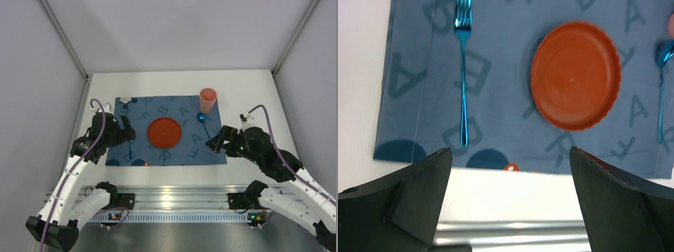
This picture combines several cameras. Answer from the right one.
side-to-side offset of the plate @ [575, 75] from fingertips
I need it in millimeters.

right: 111 millimetres

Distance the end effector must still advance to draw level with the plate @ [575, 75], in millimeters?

211 millimetres

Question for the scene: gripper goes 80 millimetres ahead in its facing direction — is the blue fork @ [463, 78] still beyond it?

yes

